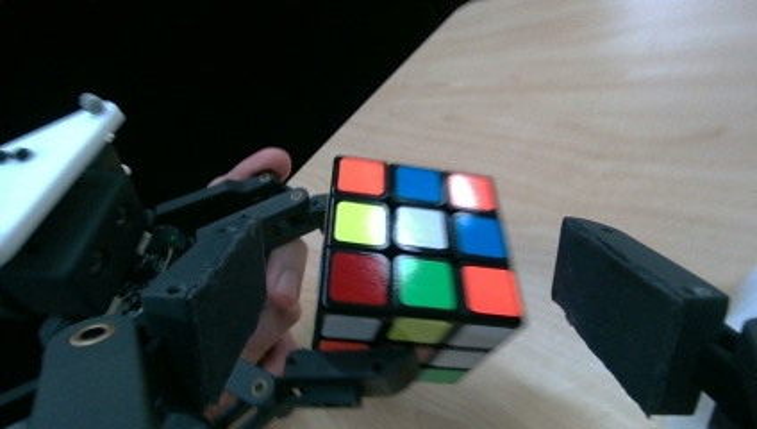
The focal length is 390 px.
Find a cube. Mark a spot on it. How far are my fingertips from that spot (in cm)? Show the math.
Where the fingertips would meet: pixel (408, 237), depth ≈ 11.2 cm
Cube: pixel (418, 292), depth ≈ 11.2 cm
Ahead = object depth - fingertip depth = 11.2 - 11.2 = 0.0 cm
Right of the fingertips ≈ 0.3 cm
Down from the fingertips ≈ 1.6 cm
Distance = sqrt(ahead^2 + right^2 + down^2) = sqrt(0.0^2 + 0.3^2 + 1.6^2) = 1.6 cm
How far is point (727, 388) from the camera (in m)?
0.06
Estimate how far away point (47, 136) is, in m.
0.12
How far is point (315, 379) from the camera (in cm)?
12.2
